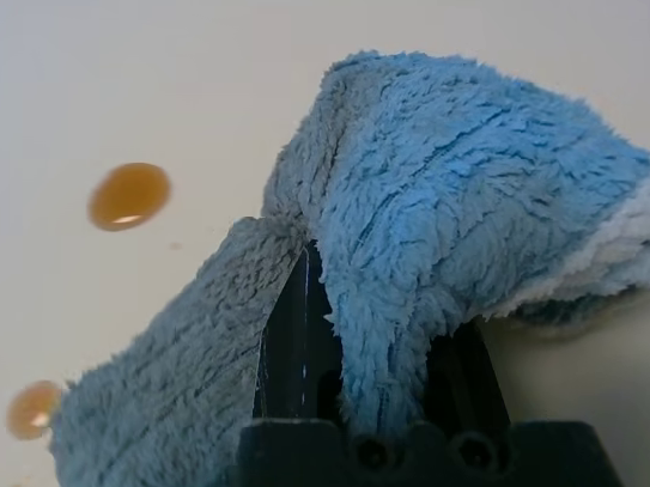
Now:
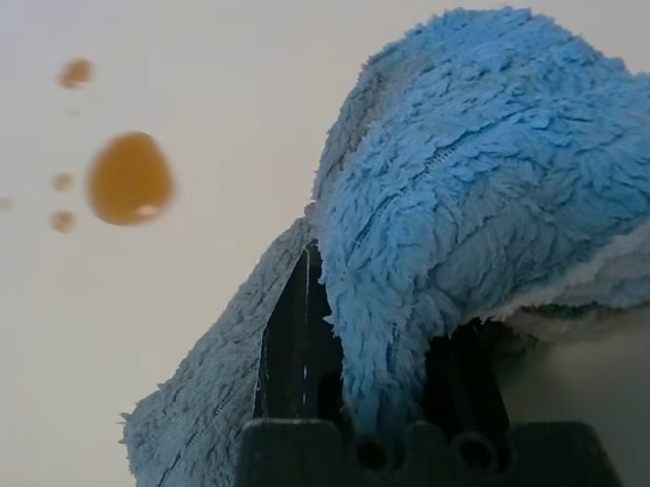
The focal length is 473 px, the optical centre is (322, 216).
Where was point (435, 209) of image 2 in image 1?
moved
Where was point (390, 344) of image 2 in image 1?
moved
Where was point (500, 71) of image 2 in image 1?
moved
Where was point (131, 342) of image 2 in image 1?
out of view
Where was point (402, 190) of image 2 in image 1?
moved
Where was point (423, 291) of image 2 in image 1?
moved
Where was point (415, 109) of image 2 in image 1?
moved
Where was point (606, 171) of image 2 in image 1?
moved
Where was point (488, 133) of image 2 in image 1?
moved
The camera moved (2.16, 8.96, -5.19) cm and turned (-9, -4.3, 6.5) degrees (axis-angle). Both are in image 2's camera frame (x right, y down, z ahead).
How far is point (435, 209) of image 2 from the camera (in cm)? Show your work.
In image 1: it moved, so can't triangulate
Depth by eye ≈ 7.5 cm
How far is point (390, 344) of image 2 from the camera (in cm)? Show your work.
In image 1: it moved, so can't triangulate
Depth by eye ≈ 7.6 cm
